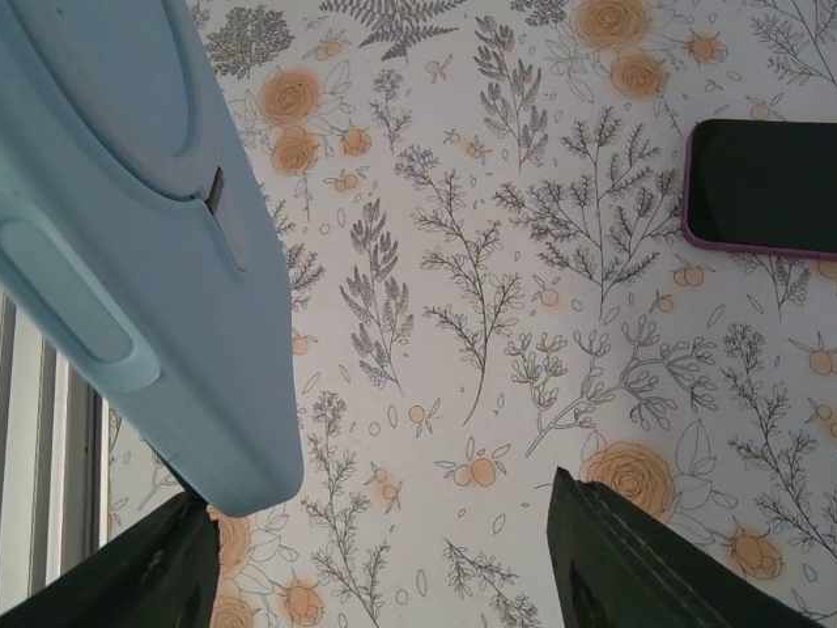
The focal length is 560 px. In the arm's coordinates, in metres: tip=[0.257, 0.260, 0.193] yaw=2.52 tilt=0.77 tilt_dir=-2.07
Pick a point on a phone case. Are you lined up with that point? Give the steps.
Phone case: pixel (39, 105)
Spot straight below the gripper: (447, 508)
Error right in the image ≈ -0.025 m
Error up in the image ≈ 0.038 m
Image right, in the arm's axes = (cos(yaw), sin(yaw)) = (cos(2.52), sin(2.52)) = (-0.813, 0.582)
Image up, in the arm's axes = (-sin(yaw), cos(yaw)) = (-0.582, -0.813)
Move = error right × image right + error up × image up = -0.025 × (-0.813, 0.582) + 0.038 × (-0.582, -0.813) = (-0.002, -0.045) m
Goal = tip + move = (0.257, 0.260) + (-0.002, -0.045) = (0.255, 0.215) m
Distance to move = √((-0.002)² + (-0.045)²) = 0.045 m
Lined up (within 0.02 m)? 0.045 ≥ 0.02, so no
